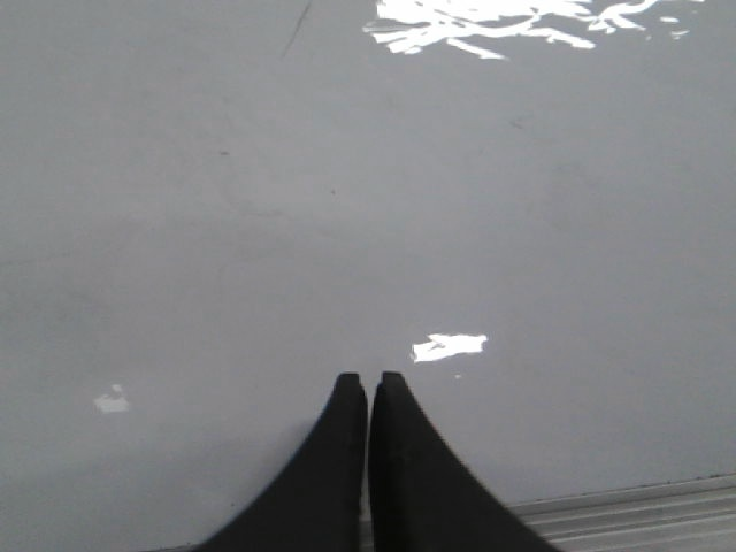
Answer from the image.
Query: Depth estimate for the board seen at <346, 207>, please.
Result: 14.9 centimeters.
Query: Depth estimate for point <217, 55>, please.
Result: 15.3 centimeters.
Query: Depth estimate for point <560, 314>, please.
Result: 14.7 centimeters.
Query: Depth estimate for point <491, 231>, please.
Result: 14.8 centimeters.
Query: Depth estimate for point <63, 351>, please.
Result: 14.6 centimeters.
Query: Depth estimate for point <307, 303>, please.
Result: 14.8 centimeters.
